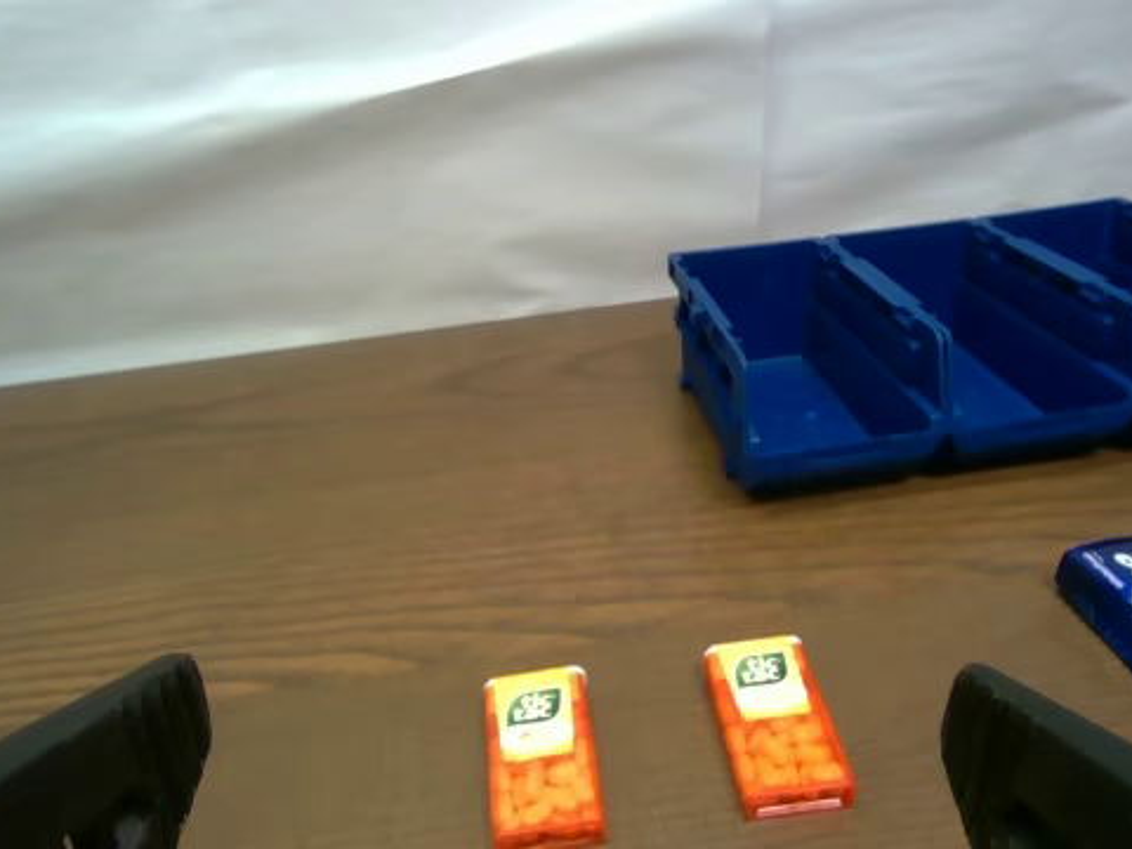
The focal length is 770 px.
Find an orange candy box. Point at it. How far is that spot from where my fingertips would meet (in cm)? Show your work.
Where the fingertips would meet: pixel (560, 709), depth ≈ 9.6 cm
Orange candy box: pixel (793, 774), depth ≈ 25.2 cm
Forward = object depth - fingertip depth = 25.2 - 9.6 = 15.6 cm
Right of the fingertips ≈ 7.7 cm
Down from the fingertips ≈ 7.9 cm
Distance = sqrt(forward^2 + right^2 + down^2) = sqrt(15.6^2 + 7.7^2 + 7.9^2) = 19.1 cm
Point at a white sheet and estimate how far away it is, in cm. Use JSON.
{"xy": [163, 180], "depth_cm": 54.1}
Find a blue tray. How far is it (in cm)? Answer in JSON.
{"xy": [1024, 333], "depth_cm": 43.4}
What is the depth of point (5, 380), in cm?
60.8
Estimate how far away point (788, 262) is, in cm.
48.2
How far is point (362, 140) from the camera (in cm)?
53.7
